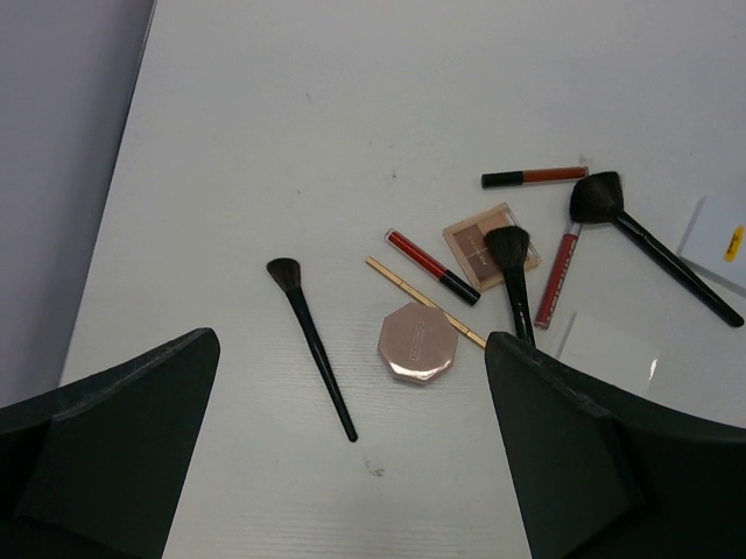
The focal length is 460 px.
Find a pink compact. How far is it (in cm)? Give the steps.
Position in the image: (417, 340)
Edges: (380, 334), (455, 352)
Span in pixels = √((455 − 380)² + (352 − 334)²) = 77 px
Actual span ≈ 6.2 cm
Depth = focal length × actual span / span in pixels = 460 × 6.2 / 77 = 37.0 cm
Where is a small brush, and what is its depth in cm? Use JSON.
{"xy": [283, 268], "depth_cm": 41.3}
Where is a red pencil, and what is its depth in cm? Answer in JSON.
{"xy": [563, 259], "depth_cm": 40.8}
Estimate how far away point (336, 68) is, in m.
0.49
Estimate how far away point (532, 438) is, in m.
0.11
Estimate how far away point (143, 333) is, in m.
0.41
